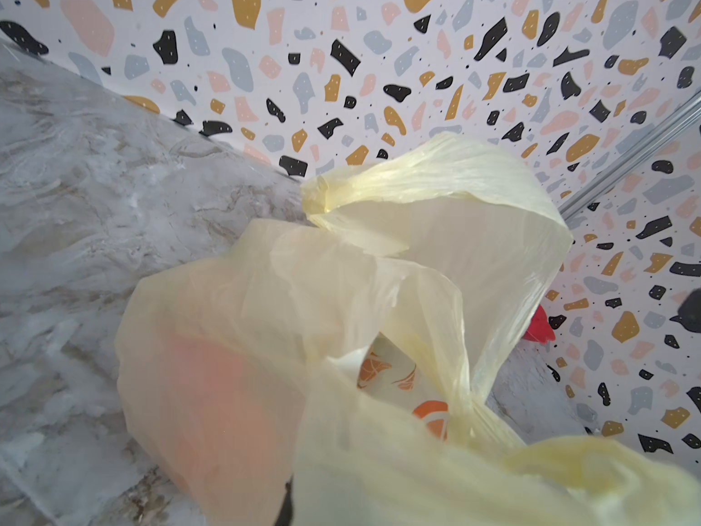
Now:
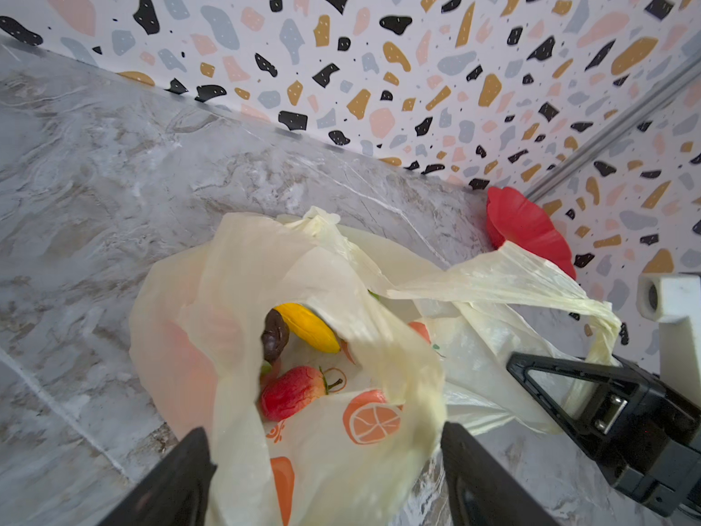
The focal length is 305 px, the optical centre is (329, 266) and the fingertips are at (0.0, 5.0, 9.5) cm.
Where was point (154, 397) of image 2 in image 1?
[143, 438]
